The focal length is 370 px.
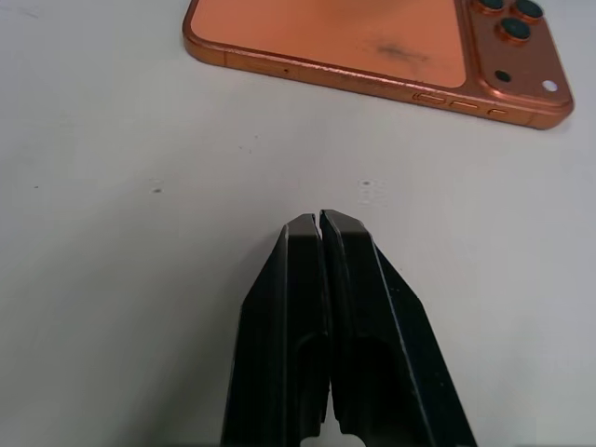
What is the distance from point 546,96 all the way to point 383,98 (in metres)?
0.062

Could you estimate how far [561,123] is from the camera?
0.485 ft

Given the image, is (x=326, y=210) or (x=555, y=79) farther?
(x=555, y=79)

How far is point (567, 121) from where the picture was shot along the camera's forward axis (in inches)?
5.87

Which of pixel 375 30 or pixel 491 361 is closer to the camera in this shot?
pixel 491 361

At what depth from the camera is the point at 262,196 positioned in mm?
114

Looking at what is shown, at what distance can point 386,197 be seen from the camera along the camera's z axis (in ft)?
0.393

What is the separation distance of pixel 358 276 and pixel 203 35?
0.353ft

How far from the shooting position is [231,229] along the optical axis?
10.8 centimetres

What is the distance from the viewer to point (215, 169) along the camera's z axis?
116mm

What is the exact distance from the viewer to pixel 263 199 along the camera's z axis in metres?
0.113

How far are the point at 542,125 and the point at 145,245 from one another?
152mm

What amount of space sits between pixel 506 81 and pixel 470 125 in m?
0.020

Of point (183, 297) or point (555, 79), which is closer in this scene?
point (183, 297)

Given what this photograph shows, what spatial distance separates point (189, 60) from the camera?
136 millimetres

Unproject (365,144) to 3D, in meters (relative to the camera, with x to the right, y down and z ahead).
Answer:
(0.026, -0.027, 0.129)

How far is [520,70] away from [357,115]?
0.225ft

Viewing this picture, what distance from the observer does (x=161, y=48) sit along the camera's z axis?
134 mm

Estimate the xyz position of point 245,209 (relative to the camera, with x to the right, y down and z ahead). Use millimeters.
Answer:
(-15, -3, 111)

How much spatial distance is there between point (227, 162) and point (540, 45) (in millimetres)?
141

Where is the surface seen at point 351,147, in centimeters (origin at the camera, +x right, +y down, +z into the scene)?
(2.0, -2.5, 12.8)
